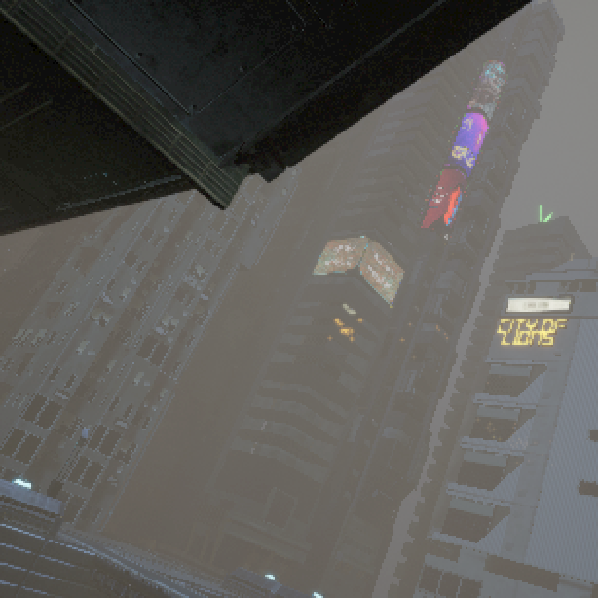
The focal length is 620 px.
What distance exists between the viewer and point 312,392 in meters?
77.4

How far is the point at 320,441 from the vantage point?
77272mm

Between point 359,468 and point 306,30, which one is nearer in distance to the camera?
point 306,30

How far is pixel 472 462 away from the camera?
74.5 meters

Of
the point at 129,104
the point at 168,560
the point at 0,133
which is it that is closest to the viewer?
the point at 129,104

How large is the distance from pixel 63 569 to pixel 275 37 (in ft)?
136

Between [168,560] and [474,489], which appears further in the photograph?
[474,489]

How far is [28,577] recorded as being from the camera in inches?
1608

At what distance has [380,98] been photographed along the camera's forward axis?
976cm

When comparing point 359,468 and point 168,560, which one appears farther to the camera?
point 359,468

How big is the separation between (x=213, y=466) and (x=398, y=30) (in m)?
74.1

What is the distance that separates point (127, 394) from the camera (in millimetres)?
60409

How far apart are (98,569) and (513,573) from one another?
44.8 meters

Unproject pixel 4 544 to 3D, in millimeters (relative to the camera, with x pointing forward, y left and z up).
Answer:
(40140, 16824, -14417)

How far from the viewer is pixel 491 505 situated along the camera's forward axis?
69.7 m

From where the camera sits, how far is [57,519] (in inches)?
1671

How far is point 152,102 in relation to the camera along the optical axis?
964 centimetres

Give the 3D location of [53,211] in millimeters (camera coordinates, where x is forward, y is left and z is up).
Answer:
(15026, 5327, 1992)

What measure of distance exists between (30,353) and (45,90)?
2179 inches

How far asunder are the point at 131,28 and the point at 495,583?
68713 millimetres

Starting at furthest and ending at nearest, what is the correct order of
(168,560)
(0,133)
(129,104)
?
1. (168,560)
2. (0,133)
3. (129,104)

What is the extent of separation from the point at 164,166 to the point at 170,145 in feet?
3.76

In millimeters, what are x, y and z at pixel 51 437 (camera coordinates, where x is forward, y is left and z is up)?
(57623, 20506, -11771)
